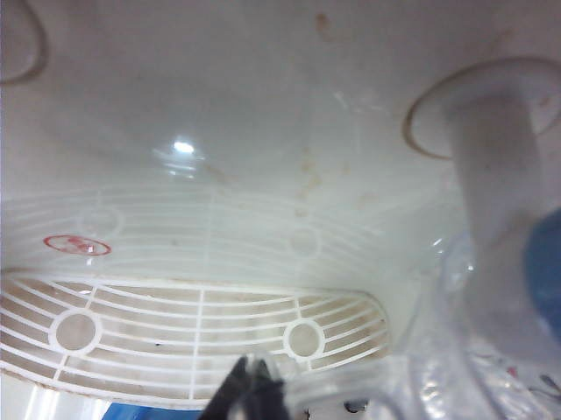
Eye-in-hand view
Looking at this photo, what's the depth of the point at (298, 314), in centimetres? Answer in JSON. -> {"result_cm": 23.8}
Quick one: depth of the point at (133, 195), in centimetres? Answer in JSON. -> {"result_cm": 12.8}
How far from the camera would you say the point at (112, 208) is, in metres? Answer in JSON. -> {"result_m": 0.138}
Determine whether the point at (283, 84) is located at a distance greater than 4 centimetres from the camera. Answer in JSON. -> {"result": true}
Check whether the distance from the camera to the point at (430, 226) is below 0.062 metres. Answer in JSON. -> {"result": false}
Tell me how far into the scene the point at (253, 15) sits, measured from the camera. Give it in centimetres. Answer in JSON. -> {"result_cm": 6.5}
